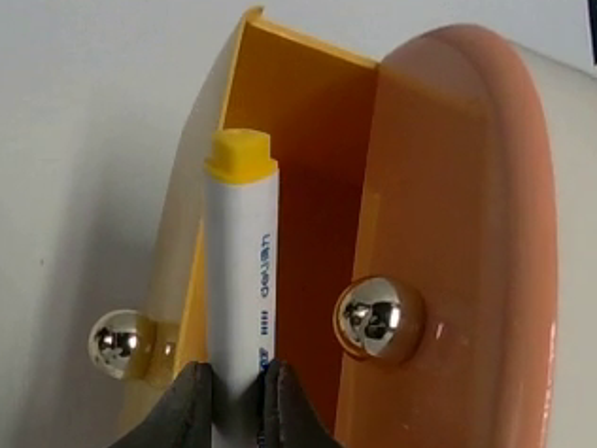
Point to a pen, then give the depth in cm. <240, 242>, 13 centimeters
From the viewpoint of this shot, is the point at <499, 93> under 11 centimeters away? nope
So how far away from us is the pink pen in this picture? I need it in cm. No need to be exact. This photo doesn't show any pink pen.
